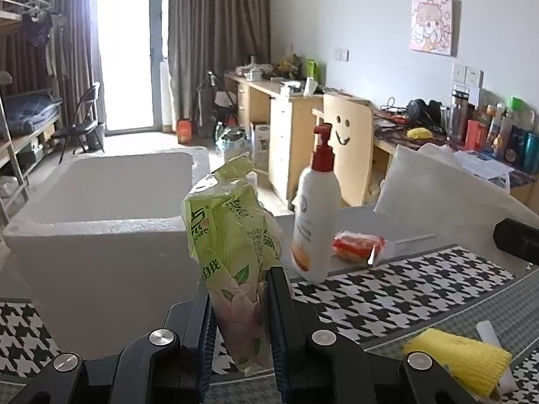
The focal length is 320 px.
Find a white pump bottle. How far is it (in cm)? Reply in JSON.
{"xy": [316, 212], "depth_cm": 35.8}
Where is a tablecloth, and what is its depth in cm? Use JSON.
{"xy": [419, 285], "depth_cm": 38.1}
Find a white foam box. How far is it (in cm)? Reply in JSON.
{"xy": [115, 249], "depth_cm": 21.1}
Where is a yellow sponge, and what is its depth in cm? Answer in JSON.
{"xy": [460, 357], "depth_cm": 22.2}
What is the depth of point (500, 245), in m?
0.14
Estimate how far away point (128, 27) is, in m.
3.23
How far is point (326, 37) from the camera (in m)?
2.30
